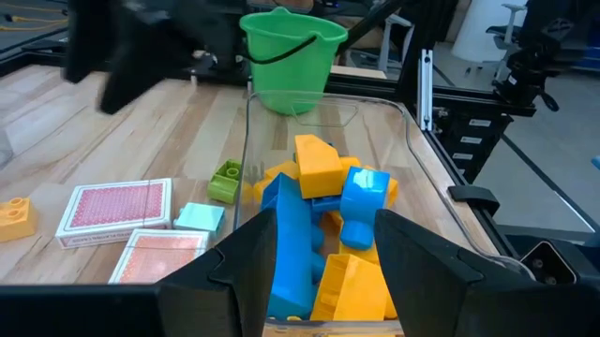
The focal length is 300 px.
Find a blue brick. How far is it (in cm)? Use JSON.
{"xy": [366, 186], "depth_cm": 23.4}
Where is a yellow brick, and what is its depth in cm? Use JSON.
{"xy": [17, 211], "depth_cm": 26.7}
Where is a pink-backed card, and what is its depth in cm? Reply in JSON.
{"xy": [111, 209], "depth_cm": 28.6}
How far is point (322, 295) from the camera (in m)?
0.213
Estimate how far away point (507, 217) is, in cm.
170.0
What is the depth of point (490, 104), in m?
0.624
